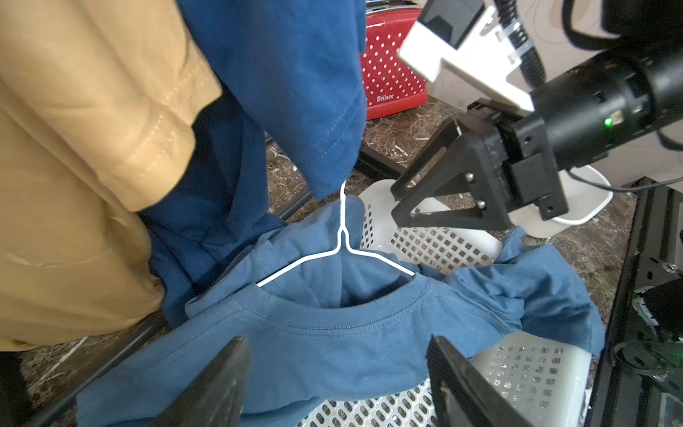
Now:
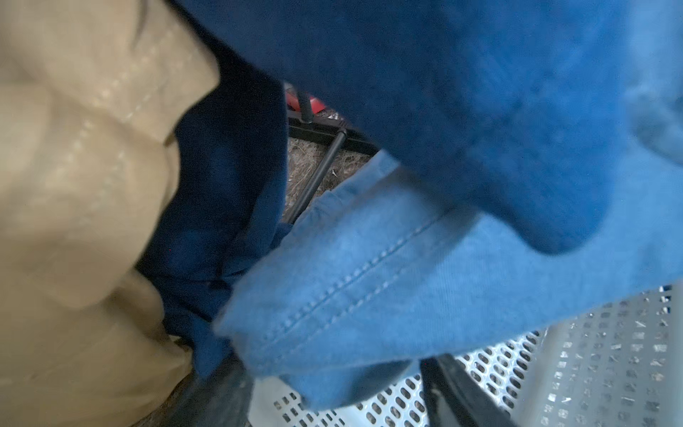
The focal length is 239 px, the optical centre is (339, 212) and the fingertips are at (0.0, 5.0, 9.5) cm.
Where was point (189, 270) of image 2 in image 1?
[183, 227]
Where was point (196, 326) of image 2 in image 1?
[172, 274]
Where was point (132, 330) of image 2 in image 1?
[120, 259]
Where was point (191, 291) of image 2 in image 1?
[178, 245]
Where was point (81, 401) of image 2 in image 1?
[68, 297]
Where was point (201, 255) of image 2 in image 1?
[195, 218]
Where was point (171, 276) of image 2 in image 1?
[166, 227]
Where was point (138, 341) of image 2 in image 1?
[122, 269]
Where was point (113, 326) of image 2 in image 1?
[107, 250]
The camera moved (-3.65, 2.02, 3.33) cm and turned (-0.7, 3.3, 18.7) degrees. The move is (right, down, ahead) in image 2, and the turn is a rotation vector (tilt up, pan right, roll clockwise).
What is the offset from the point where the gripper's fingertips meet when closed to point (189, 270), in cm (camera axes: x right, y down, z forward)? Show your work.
Same point in image 1: (183, 227)
Lens distortion: small
Corrected for the turn = (183, 227) rotated by (0.7, -3.3, -18.7) degrees = (176, 278)
Parallax in x = 176 − 189 = -13 px
Pixels from centre = 176 − 339 = -163 px
Depth = (focal length × move right − pixels from centre × move ahead) ÷ parallax = (239 × (-3.65) − (-163) × 3.33) ÷ (-13) = (-872.35 − (-542.79)) ÷ (-13) = -329.56 ÷ (-13) = 25.4 cm
Right of the camera ≈ -16.0 cm
Down from the camera ≈ 5.7 cm
Offset = (right, down, depth) − fingertips = (-16.0, 5.7, 25.4) − (0.0, 5.0, 9.5) = (-16.0, 0.7, 15.9) cm
Would closing now pinch that exact spot? no
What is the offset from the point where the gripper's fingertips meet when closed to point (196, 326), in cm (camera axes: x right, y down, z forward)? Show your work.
Same point in image 1: (172, 274)
Lens distortion: small, but non-square pixels can throw off triangulation
Estimated depth ≈ 23.1 cm
Right of the camera ≈ -13.8 cm
Down from the camera ≈ 10.3 cm
Offset = (right, down, depth) − fingertips = (-13.8, 10.3, 23.1) − (0.0, 5.0, 9.5) = (-13.8, 5.3, 13.6) cm
Would closing now pinch that exact spot? no
